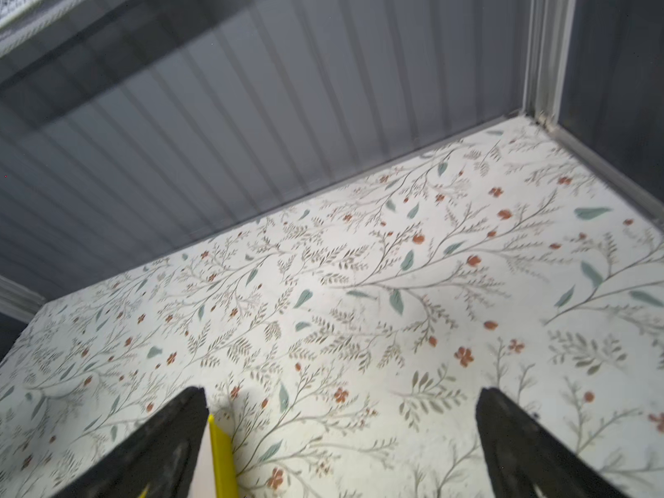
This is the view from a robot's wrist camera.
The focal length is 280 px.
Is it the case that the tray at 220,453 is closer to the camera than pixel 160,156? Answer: Yep
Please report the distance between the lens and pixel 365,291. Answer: I'd estimate 35 cm.
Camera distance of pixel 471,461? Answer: 22 cm or so.
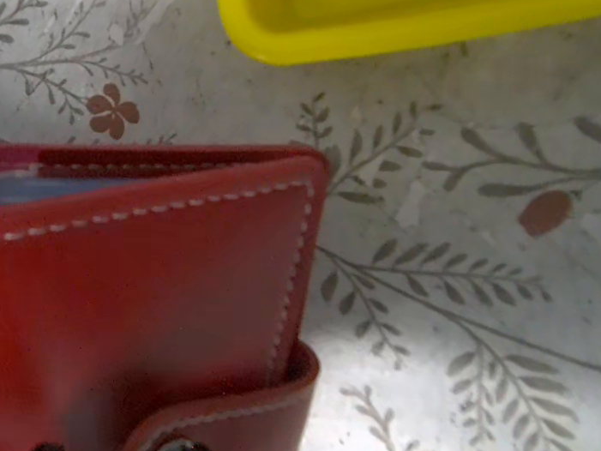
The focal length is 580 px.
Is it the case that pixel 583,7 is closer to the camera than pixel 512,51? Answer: Yep
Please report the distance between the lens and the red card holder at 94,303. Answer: I'd estimate 8 cm.
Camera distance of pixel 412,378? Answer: 15 cm or so.
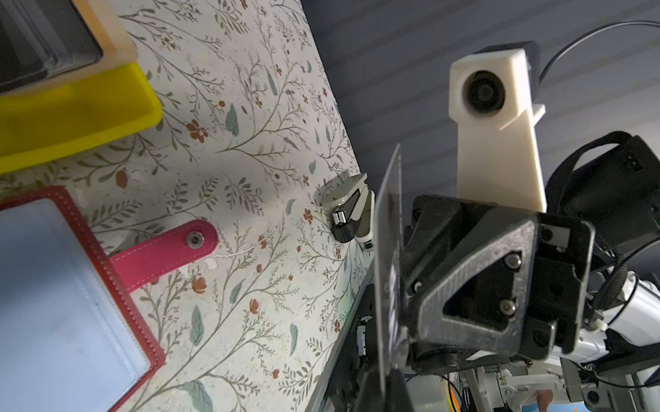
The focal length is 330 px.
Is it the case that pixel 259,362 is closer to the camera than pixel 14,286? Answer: Nope
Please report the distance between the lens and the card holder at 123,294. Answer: I'd estimate 20 cm.
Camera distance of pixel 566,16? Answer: 49 cm or so.
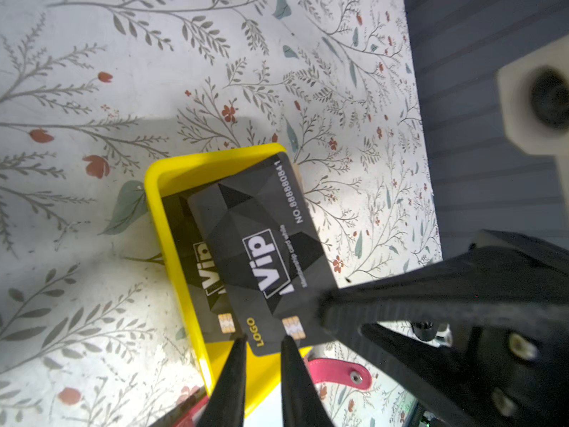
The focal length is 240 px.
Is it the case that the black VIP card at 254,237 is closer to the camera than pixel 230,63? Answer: Yep
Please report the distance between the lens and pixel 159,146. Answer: I'd estimate 14 cm.
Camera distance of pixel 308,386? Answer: 7 cm or so.
